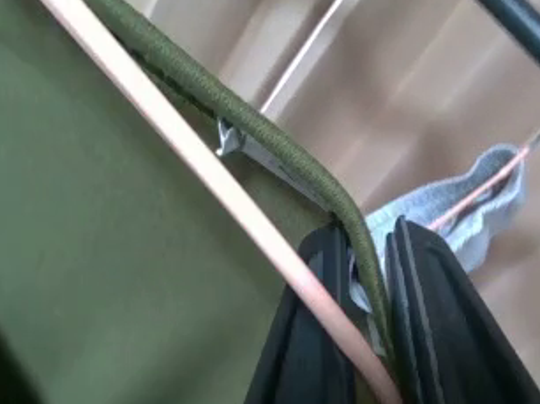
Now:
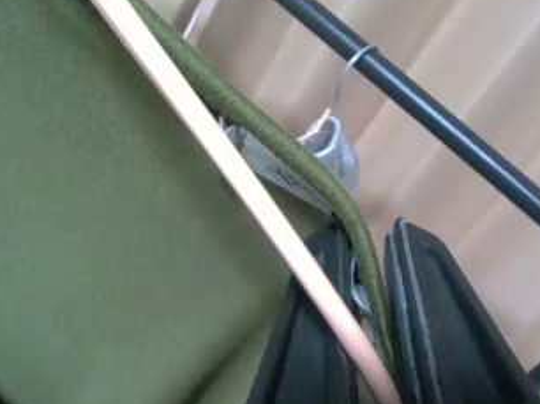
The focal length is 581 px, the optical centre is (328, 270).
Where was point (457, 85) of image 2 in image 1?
out of view
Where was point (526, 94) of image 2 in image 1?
out of view
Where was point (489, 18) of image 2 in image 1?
out of view
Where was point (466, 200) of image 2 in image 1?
out of view
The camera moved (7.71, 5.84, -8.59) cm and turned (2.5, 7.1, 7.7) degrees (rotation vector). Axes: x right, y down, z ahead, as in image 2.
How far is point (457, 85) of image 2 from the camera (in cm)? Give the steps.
In image 1: out of view, so can't triangulate
Depth ≈ 66.5 cm
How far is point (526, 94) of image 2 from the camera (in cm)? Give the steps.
In image 1: out of view, so can't triangulate
Depth ≈ 64.0 cm
